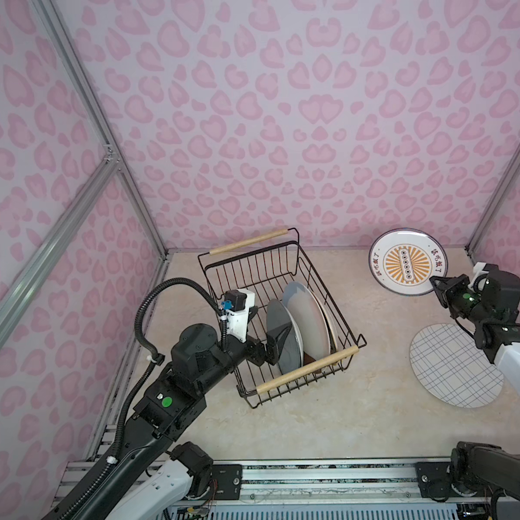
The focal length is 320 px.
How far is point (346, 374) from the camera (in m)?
0.915
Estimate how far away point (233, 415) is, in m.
0.848
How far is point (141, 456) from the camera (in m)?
0.452
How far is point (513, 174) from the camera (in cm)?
99.8
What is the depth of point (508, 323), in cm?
63.2
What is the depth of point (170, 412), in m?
0.482
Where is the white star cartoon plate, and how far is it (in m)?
(332, 337), 0.784 m
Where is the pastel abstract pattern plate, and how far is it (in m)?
(309, 313), 0.814 m
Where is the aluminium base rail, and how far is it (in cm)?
(346, 482), 75.6 cm
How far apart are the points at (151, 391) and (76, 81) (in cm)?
77.4
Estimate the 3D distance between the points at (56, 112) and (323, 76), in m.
0.639
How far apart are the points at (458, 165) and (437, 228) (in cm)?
25.9
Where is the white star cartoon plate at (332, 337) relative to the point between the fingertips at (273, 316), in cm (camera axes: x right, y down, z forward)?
13.4, 6.4, 10.5
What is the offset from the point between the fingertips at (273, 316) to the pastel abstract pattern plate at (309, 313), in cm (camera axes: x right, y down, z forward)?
8.0, 0.9, 13.4
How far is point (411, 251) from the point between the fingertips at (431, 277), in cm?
9.0
